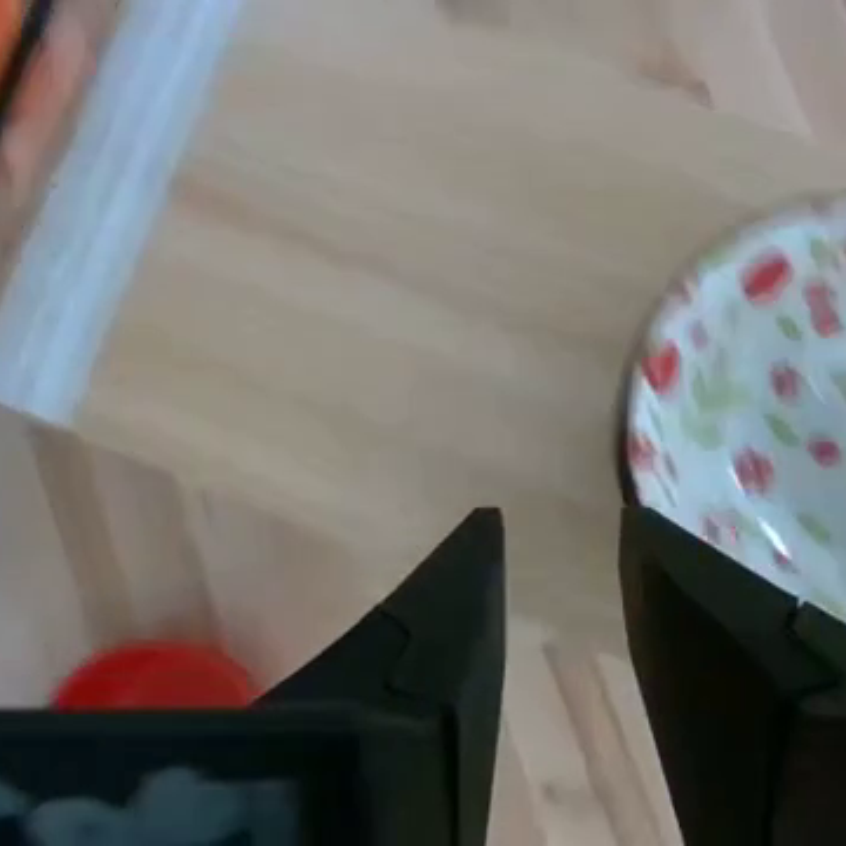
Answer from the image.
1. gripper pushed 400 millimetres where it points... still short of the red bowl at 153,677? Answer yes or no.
no
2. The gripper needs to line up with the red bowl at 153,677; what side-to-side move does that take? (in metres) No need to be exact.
0.20 metres left
